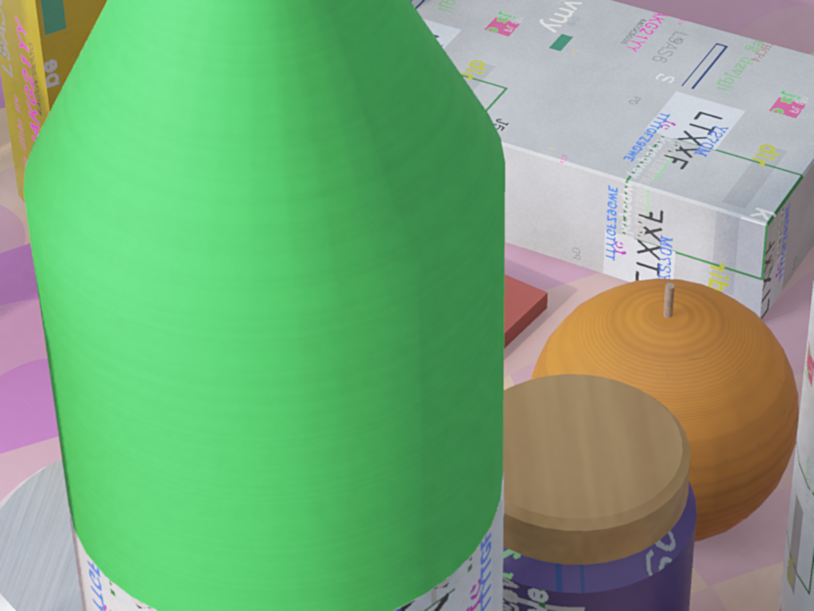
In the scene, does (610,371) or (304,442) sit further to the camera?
(610,371)

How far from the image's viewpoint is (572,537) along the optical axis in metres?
0.58

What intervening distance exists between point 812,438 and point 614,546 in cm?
5.2

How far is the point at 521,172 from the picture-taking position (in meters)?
0.80

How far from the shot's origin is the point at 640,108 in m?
0.81

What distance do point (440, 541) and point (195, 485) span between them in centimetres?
5.2

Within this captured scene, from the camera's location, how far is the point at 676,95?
81.3cm

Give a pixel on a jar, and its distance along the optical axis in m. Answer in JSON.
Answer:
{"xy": [594, 499], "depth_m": 0.587}

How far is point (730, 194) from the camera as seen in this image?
2.531ft

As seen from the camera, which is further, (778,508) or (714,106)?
(714,106)

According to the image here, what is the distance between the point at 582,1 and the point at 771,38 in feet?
0.29

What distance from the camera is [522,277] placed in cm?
80.5

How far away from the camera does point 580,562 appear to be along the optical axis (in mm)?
588

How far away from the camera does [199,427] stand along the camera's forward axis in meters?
0.44

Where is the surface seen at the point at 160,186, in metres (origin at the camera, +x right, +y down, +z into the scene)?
(-0.042, -0.020, 0.425)

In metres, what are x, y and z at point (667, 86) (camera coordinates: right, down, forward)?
(0.085, -0.071, 0.817)

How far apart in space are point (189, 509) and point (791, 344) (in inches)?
14.08

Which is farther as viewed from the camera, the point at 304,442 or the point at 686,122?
the point at 686,122
